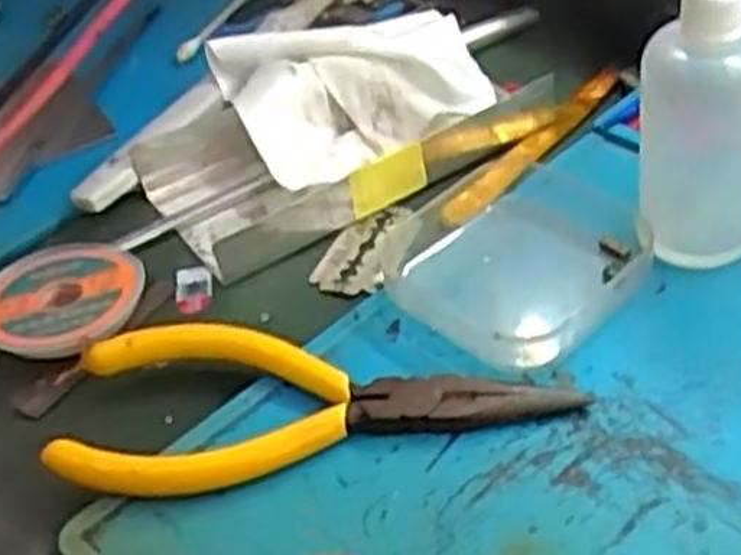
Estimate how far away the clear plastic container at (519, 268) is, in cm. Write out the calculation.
Opposite edges: (430, 331), (621, 208)
Physical span ≈ 6.5 cm
Apparent span = √((621 - 430)² + (331 - 208)²) = 227 px
Focal length ≈ 1050 px
Distance = focal length × physical span / apparent span = 1050 × 6.5 / 227 = 30.1 cm
